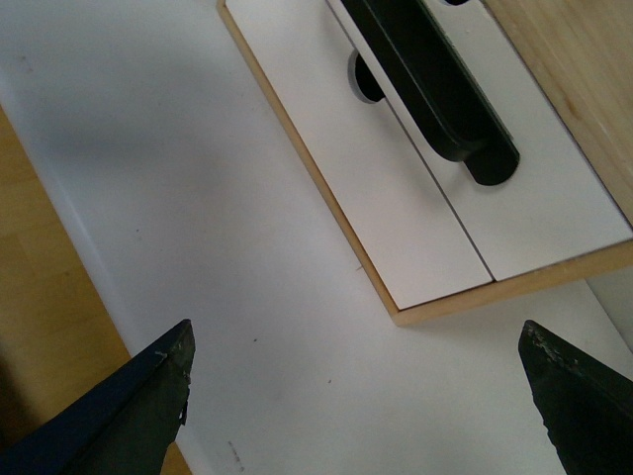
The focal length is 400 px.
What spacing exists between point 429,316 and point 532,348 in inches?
8.47

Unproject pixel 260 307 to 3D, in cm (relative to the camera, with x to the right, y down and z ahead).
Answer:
(-4.3, 4.9, 29.8)

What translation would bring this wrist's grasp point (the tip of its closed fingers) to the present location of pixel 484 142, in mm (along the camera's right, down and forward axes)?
(80, -75, 105)

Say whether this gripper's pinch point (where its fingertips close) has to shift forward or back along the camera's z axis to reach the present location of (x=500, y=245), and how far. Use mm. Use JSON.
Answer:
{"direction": "forward", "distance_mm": 131}

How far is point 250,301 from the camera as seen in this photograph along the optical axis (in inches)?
11.67

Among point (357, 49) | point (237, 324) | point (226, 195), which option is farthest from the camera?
point (226, 195)

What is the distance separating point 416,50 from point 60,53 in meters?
0.267

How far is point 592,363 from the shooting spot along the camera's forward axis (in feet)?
0.268

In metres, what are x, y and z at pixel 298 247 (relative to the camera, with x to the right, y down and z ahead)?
(-0.016, 0.005, 0.328)

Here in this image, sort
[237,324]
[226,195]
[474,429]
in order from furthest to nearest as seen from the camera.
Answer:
1. [474,429]
2. [226,195]
3. [237,324]

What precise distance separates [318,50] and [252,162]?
0.341 ft

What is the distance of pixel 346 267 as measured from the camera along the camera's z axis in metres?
0.342

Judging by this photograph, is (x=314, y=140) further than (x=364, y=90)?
Yes

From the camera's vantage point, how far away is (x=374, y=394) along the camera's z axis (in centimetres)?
31.5

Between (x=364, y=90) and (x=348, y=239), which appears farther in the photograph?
(x=348, y=239)

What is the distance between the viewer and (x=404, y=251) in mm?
300

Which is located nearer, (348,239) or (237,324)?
(237,324)

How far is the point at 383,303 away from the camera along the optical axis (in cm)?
34.4

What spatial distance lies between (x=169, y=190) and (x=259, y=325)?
12.2cm

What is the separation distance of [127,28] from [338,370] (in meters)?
0.333

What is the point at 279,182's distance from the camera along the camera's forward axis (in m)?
0.343

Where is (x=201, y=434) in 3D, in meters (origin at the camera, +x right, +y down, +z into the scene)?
(-0.074, 0.124, 0.251)

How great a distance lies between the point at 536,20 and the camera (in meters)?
0.182

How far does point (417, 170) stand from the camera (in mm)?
260

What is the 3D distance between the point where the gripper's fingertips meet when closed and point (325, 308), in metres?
0.222

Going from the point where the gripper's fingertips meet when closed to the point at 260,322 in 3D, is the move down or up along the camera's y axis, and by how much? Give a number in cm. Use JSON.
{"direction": "down", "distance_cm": 3.7}

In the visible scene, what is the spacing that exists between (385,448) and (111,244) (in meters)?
0.252
